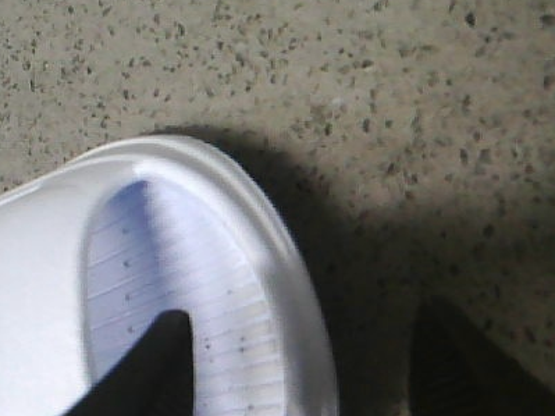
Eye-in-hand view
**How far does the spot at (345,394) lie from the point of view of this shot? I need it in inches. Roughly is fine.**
I'd estimate 6 in.

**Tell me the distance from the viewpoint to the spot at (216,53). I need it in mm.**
Looks like 187 mm.

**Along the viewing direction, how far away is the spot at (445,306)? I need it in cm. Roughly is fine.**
Looks like 11 cm.

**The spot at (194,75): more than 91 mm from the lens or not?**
yes

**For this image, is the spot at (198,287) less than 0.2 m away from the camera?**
yes

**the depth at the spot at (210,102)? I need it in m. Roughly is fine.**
Close to 0.19 m.

